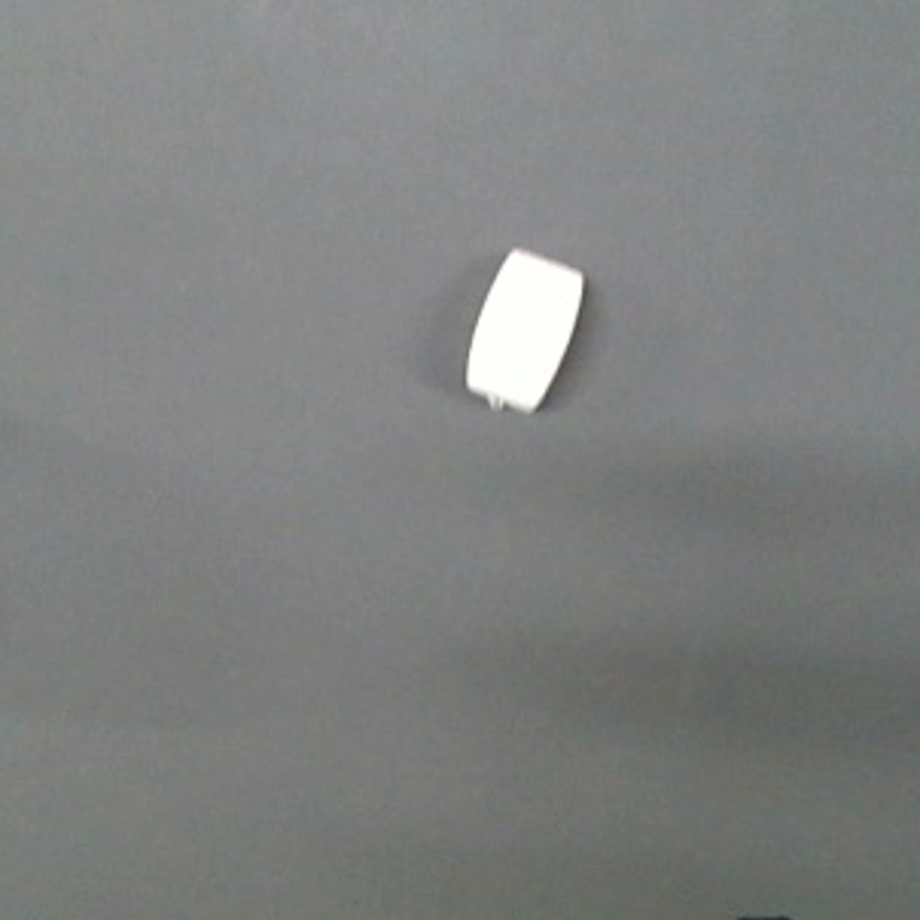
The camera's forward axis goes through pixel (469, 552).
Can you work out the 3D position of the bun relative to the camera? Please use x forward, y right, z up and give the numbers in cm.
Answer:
(48.6, 2.2, 9.2)
